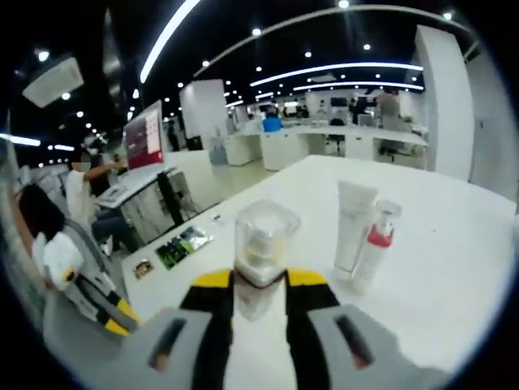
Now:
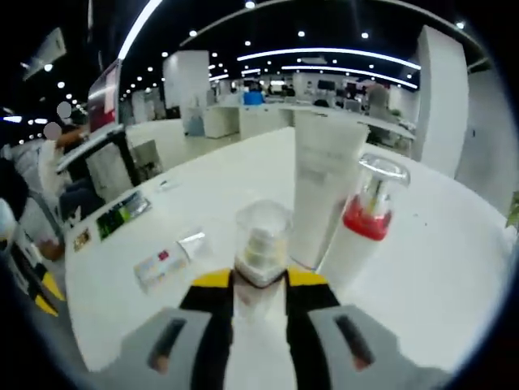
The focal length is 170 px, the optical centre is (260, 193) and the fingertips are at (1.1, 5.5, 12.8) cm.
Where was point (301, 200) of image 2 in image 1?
[343, 229]
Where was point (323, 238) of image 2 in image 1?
[357, 250]
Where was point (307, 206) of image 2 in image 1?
[348, 231]
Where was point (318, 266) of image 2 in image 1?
[353, 269]
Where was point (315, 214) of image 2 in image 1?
[351, 236]
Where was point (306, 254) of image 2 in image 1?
[347, 262]
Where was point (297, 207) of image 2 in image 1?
[341, 231]
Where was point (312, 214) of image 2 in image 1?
[350, 236]
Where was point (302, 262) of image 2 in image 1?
[344, 267]
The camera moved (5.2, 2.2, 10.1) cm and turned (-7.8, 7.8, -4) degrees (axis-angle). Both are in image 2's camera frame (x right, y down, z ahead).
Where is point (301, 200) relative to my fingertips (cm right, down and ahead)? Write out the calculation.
Match in image 1: (343, 229)
Lens distortion: too large to triangulate
Estimated depth ≈ 14.0 cm
Right of the camera = (x − centre x) × depth / focal length = (301 − 260) × 14.0 / 170 = 3.4 cm
Down from the camera = (y − centre y) × depth / focal length = (200 − 193) × 14.0 / 170 = 0.6 cm
From the fingertips = (right, down, depth) − fingertips = (3.4, 0.6, 14.0) − (1.1, 5.5, 12.8) = (2.3, -4.9, 1.2) cm
Between the fingers? no
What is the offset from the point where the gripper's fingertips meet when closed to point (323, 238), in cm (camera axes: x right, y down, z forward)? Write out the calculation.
Match in image 1: (357, 250)
Lens distortion: too large to triangulate
Estimated depth ≈ 14.1 cm
Right of the camera ≈ 5.6 cm
Down from the camera ≈ 4.0 cm
From the fingertips = (right, down, depth) − fingertips = (5.6, 4.0, 14.1) − (1.1, 5.5, 12.8) = (4.5, -1.5, 1.3) cm
Between the fingers? maybe
